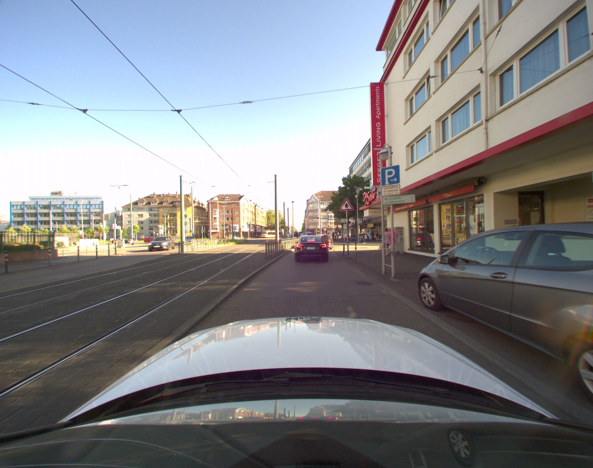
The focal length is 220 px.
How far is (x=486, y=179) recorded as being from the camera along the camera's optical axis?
306 inches

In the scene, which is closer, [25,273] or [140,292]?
[140,292]

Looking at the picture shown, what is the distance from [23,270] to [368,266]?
16.7 m

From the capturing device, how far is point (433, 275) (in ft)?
13.3

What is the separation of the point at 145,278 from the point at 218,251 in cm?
1244

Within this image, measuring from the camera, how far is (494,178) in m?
7.49

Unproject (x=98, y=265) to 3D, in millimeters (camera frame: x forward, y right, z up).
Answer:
(12619, -11474, -1825)

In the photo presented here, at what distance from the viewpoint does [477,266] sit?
3.13 metres

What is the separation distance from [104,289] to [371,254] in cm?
1293

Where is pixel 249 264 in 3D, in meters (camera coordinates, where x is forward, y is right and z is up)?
(10.49, -2.43, -1.49)

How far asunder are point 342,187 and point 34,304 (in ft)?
117

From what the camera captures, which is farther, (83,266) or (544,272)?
(83,266)

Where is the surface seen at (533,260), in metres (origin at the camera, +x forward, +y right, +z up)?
(2.55, 2.68, -0.32)

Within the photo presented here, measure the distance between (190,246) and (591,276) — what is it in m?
20.9

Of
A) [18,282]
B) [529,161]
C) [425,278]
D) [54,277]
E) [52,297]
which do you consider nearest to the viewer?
[425,278]

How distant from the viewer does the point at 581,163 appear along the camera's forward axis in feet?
16.8

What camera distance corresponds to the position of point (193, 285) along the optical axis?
642 cm

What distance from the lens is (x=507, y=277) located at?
2.64 m

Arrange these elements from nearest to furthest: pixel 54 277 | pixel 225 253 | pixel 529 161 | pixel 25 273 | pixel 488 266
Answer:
1. pixel 488 266
2. pixel 529 161
3. pixel 54 277
4. pixel 25 273
5. pixel 225 253

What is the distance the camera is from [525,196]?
846 centimetres

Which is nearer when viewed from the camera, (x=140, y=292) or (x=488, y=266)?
(x=488, y=266)

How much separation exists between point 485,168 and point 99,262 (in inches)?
797

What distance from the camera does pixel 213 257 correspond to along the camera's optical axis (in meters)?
14.0
